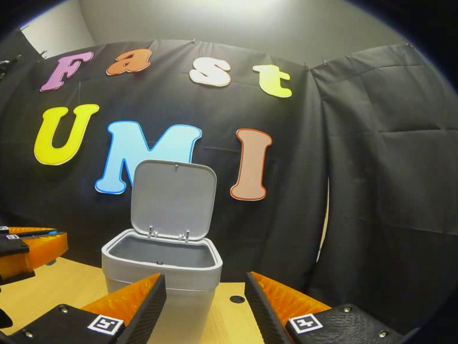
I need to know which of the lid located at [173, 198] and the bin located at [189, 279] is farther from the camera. lid
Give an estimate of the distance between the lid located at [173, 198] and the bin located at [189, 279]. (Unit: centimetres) 23.7
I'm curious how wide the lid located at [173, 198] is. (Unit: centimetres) 20.0
